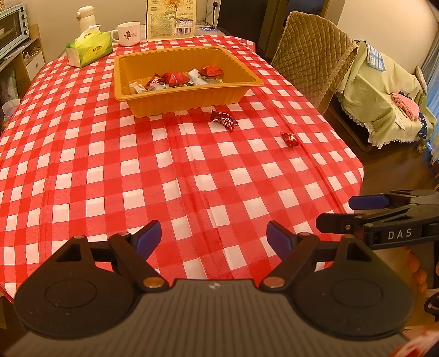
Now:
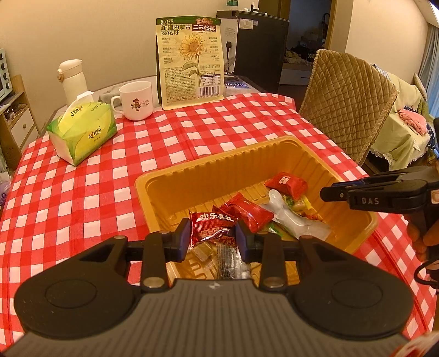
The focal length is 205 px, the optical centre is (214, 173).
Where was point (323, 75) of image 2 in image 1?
[293, 32]
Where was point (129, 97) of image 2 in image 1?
[123, 30]
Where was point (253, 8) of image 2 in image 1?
out of view
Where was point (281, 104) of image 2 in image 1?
[240, 43]
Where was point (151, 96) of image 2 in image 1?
[139, 31]
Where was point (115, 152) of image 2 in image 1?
[108, 60]
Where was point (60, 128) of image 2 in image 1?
[75, 44]
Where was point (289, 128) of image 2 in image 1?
[236, 54]
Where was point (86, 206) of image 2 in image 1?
[83, 82]
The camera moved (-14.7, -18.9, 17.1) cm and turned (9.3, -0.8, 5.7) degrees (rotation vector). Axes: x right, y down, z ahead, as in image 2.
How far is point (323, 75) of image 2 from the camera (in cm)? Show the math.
Match in image 1: (293, 32)
Lens distortion: too large to triangulate
Depth by eye ≈ 77.1 cm
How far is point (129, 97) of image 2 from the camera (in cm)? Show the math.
Match in image 1: (123, 30)
Lens distortion: too large to triangulate
Depth by eye ≈ 43.3 cm
